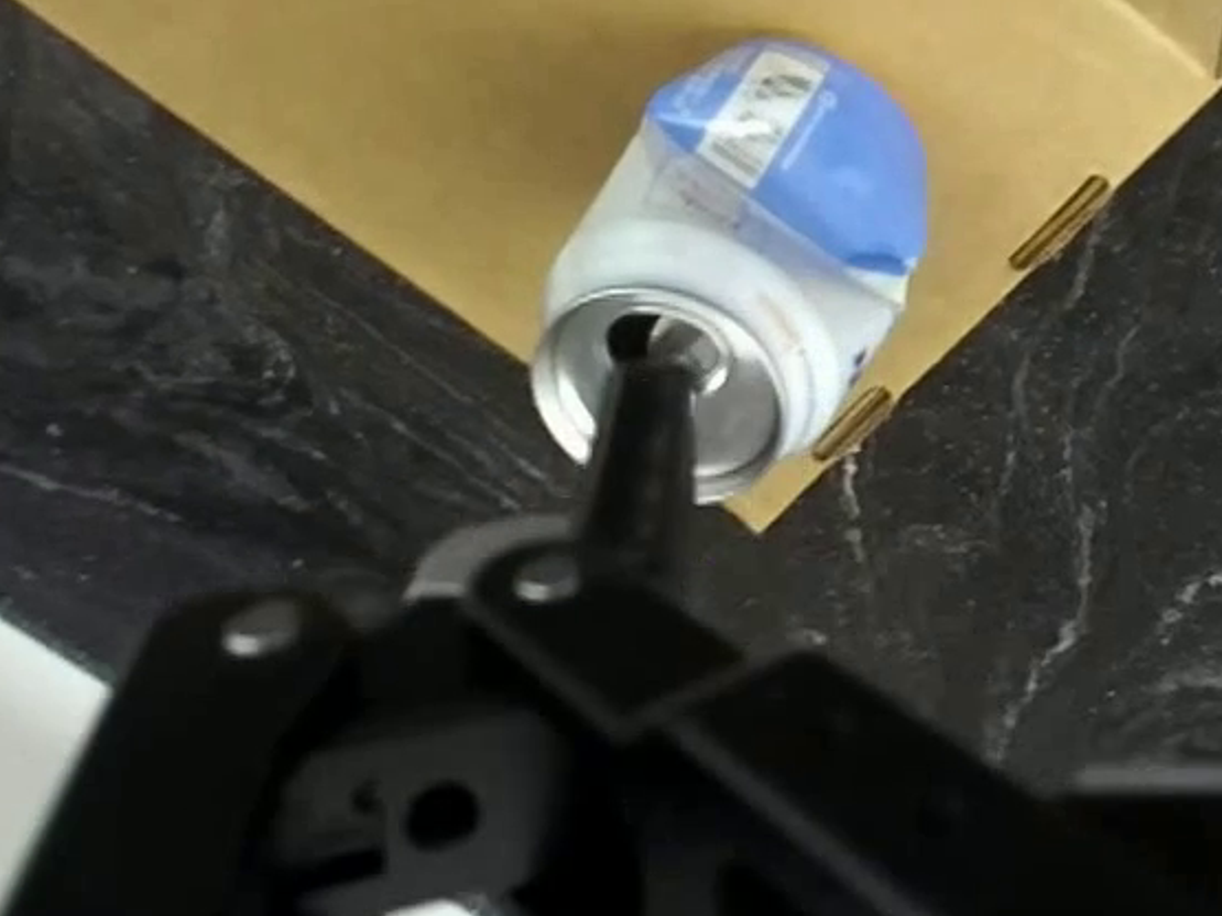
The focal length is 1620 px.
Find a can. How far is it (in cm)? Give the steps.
Location: (747, 243)
Edges: (599, 193), (870, 355)
Size in pixels = √((870 - 599)² + (355 - 193)²) = 316 px
Actual size ≈ 6.6 cm
Distance from the camera = focal length × actual size / size in pixels = 1620 × 6.6 / 316 = 33.8 cm
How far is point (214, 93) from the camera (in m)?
0.47
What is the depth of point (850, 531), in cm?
60.3
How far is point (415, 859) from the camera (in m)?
0.11
